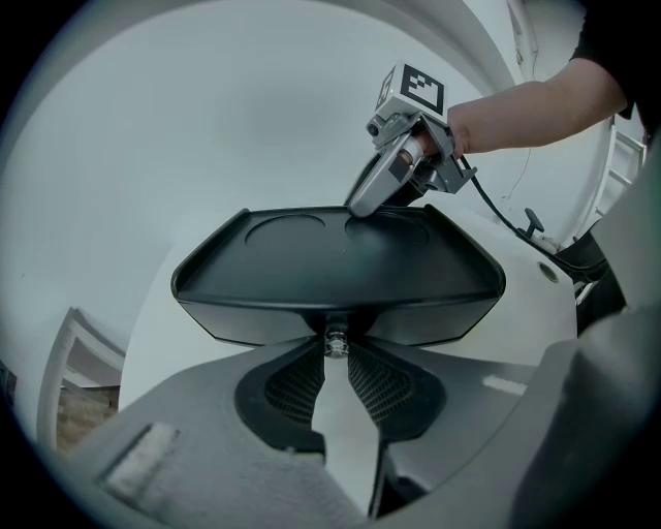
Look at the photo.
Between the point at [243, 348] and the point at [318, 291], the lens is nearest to the point at [318, 291].
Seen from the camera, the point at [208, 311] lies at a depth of 3.5in.
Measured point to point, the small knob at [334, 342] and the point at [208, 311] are 3.6in apart.
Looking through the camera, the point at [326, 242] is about 5.1in away.
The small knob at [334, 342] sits 3.9in from the camera.
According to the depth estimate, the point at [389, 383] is 2.6in from the camera.
